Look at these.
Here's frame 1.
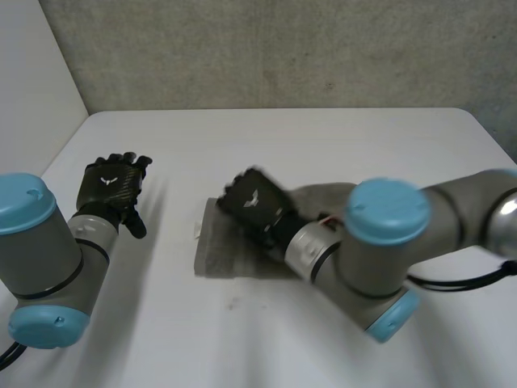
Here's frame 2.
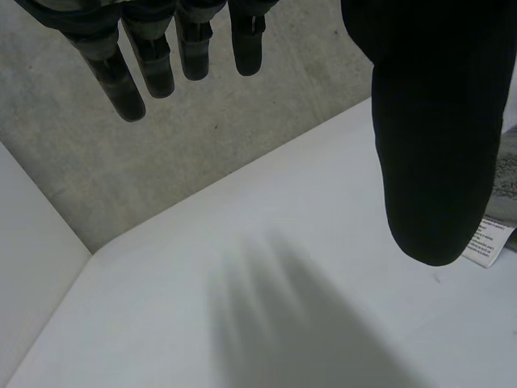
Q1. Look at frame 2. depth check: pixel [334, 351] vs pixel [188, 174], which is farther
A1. pixel [188, 174]

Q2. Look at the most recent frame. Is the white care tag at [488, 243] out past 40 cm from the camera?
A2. no

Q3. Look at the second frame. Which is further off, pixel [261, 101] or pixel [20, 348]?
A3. pixel [261, 101]

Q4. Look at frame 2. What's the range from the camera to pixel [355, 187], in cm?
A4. 34.6 cm

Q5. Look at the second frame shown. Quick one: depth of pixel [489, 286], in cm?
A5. 16.8 cm

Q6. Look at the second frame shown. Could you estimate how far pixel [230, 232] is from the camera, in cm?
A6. 39.8 cm

